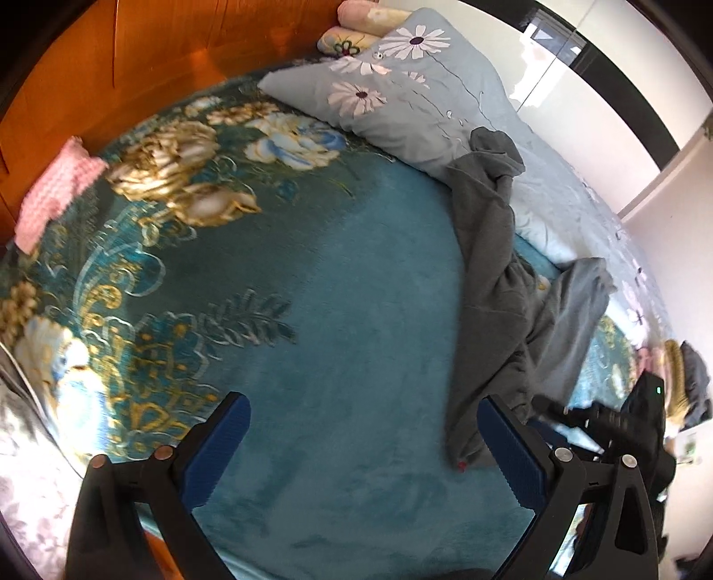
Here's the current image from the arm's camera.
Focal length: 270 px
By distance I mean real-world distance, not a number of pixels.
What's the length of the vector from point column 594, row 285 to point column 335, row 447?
0.646 m.
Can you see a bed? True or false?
True.
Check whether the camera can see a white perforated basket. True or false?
False.
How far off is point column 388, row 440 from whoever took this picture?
0.248 m.
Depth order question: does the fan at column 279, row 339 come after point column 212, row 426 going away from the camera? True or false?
Not in frame.
